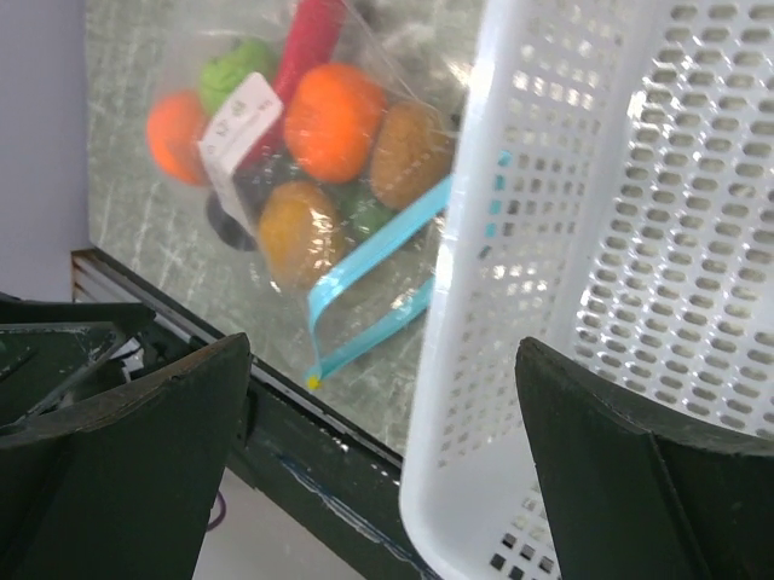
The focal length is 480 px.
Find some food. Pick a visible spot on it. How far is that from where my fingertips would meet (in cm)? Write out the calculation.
Where the fingertips would meet: at (379, 346), depth: about 14.9 cm
Food: at (413, 154), depth: about 28.8 cm
Forward = object depth - fingertip depth = 28.8 - 14.9 = 13.9 cm
Right of the fingertips: about 1.5 cm
Down from the fingertips: about -9.9 cm
Straight-line distance = sqrt(forward^2 + right^2 + down^2) = sqrt(13.9^2 + 1.5^2 + (-9.9)^2) = 17.1 cm
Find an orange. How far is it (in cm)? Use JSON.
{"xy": [302, 242], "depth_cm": 32.3}
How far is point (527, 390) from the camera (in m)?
0.132
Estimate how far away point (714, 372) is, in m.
0.244
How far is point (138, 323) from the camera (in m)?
0.301
